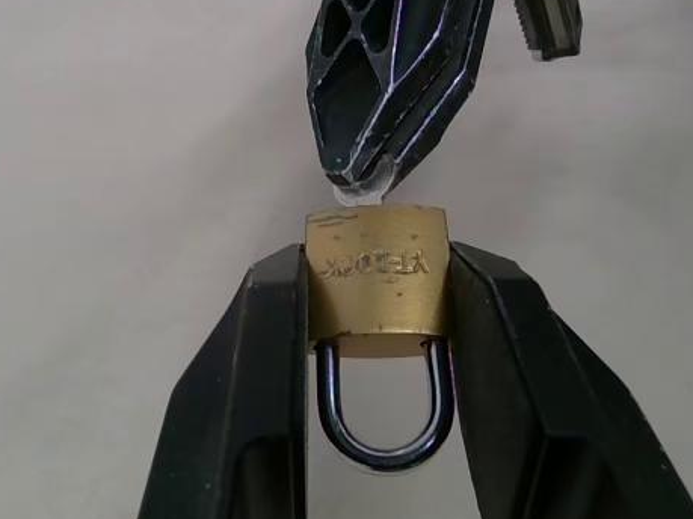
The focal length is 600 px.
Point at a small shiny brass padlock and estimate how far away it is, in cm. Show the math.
Location: (376, 258)
Opposite edges: (375, 207), (385, 471)
Apparent span = sqrt((385 - 375)**2 + (471 - 207)**2) = 264 px
Real span ~ 3.8 cm
Distance from the camera = focal length * real span / apparent span = 600 * 3.8 / 264 = 8.6 cm
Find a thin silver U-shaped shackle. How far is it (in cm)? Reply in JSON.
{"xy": [379, 459], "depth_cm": 8.2}
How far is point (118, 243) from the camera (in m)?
0.208
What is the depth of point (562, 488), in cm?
6.1
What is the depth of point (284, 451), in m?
0.060
